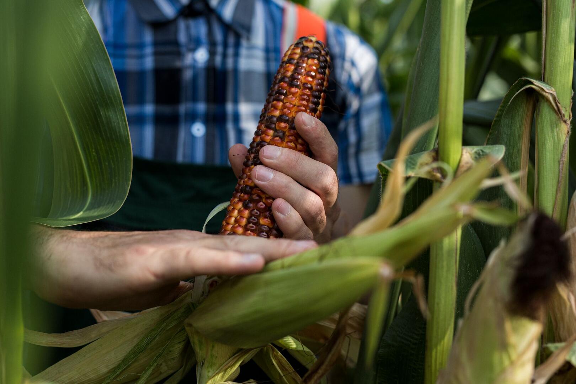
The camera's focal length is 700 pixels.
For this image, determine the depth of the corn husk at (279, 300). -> About 48.7cm
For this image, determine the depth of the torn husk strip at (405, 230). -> About 45.0cm
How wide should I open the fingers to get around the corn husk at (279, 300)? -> About 4.5cm
